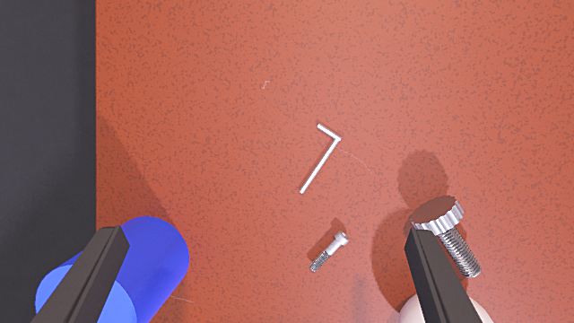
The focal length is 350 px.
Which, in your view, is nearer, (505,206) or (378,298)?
(505,206)

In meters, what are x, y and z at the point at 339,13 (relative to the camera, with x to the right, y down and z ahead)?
(0.031, -0.087, 0.206)

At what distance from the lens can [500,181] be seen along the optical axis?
0.215 metres

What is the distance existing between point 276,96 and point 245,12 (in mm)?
53

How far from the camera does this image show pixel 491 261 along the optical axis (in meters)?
0.226

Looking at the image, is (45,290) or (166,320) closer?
(45,290)

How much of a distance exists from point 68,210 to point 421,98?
632mm

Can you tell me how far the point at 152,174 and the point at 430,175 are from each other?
0.183 m

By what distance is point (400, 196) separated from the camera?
224mm

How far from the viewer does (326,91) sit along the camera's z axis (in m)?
0.216

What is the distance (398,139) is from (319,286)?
11.3cm

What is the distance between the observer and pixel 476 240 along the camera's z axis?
22.4 centimetres

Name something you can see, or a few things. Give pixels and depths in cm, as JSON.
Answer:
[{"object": "cylinder", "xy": [138, 274], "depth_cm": 19.5}, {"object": "hex key", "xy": [324, 156], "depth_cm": 22.2}, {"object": "bolt", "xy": [330, 249], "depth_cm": 22.9}]

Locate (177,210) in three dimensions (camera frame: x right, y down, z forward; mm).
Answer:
(-76, 34, 245)

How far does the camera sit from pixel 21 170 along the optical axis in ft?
1.678

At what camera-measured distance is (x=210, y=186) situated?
0.239 metres

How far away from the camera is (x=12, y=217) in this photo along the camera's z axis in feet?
1.661

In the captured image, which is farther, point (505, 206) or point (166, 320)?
point (166, 320)
